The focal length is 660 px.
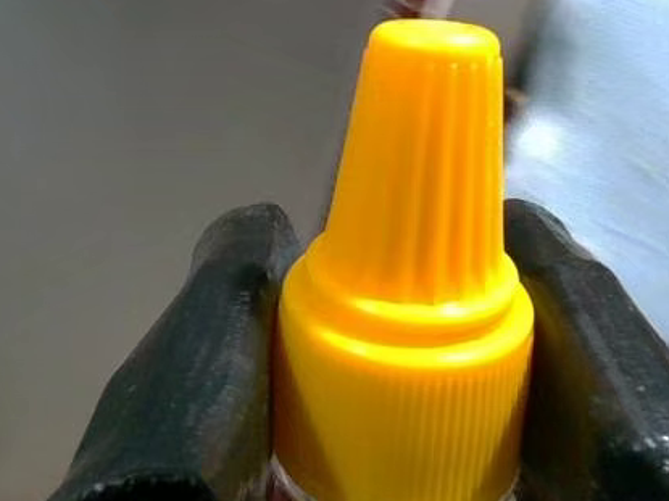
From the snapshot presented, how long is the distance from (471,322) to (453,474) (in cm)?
1.7

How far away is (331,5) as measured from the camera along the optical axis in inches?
10.12

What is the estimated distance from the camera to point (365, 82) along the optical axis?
2.54 inches

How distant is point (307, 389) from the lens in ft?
0.226

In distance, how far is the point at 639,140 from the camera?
0.627 metres

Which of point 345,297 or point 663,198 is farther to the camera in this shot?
point 663,198

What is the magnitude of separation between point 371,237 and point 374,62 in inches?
0.69

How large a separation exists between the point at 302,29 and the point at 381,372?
0.724 feet

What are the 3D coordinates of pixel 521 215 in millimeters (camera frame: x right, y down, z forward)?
(26, -5, 91)

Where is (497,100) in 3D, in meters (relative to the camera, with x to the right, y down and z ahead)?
(0.016, -0.015, 0.064)

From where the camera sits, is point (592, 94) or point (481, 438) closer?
point (481, 438)

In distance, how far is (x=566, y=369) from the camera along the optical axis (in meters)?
0.066

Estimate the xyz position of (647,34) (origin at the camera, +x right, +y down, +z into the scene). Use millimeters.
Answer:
(305, -211, 615)

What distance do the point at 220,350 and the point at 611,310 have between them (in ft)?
0.133

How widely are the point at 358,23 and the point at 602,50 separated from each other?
437 millimetres

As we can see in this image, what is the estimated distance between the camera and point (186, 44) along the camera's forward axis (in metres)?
0.239

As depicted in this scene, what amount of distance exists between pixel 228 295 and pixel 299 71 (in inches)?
8.59

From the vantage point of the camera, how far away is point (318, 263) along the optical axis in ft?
0.229

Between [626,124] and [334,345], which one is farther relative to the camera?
[626,124]

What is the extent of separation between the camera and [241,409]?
58mm

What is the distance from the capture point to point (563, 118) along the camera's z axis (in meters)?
0.621
